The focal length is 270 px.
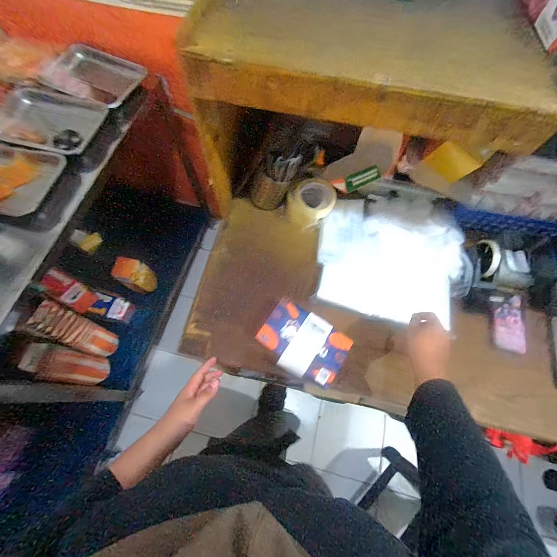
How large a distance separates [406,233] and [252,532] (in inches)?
26.37

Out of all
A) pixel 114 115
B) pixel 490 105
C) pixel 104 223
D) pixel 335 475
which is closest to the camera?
pixel 490 105

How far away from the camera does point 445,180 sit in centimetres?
64.2

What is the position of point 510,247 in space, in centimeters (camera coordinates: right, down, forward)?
(59.0, -7.9, 70.0)

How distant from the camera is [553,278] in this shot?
2.081 feet

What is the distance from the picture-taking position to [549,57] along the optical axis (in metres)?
0.39

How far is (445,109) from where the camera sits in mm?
365

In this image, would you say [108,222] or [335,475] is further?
[335,475]

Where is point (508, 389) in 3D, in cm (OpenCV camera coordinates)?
(50.9, 24.5, 60.9)

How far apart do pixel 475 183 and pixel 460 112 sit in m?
0.34

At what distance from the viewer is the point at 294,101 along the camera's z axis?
405 mm

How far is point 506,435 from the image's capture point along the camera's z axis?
863 millimetres

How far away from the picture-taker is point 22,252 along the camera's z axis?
71.8cm

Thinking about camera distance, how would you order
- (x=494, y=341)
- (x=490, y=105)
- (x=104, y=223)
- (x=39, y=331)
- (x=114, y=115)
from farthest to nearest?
(x=104, y=223), (x=39, y=331), (x=114, y=115), (x=494, y=341), (x=490, y=105)

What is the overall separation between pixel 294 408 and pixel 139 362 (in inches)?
29.15

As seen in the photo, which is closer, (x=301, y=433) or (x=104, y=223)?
(x=104, y=223)

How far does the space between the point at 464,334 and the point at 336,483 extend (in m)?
0.96

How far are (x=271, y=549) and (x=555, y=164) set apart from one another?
2.633 feet

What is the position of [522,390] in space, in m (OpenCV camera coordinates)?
(0.539, 0.248, 0.608)

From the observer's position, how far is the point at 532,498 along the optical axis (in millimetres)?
1220

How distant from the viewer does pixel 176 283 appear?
133.5 cm

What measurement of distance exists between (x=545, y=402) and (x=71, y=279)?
146.7cm

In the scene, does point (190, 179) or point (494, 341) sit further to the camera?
point (190, 179)
